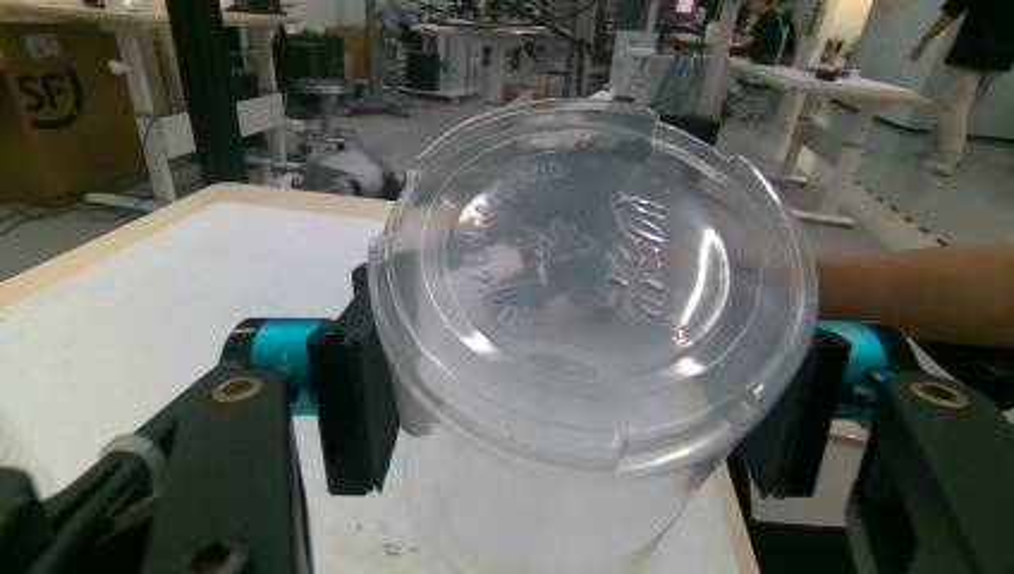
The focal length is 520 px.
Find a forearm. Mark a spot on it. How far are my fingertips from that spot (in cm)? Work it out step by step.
Where the fingertips would meet: pixel (551, 321), depth ≈ 11.4 cm
Forearm: pixel (921, 292), depth ≈ 35.1 cm
Ahead = object depth - fingertip depth = 35.1 - 11.4 = 23.7 cm
Right of the fingertips ≈ 27.3 cm
Down from the fingertips ≈ -0.3 cm
Straight-line distance = √(ahead² + right² + down²) = √(23.7² + 27.3² + (-0.3)²) = 36.2 cm
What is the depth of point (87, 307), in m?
0.389
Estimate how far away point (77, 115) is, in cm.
197.4
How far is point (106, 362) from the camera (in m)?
0.338
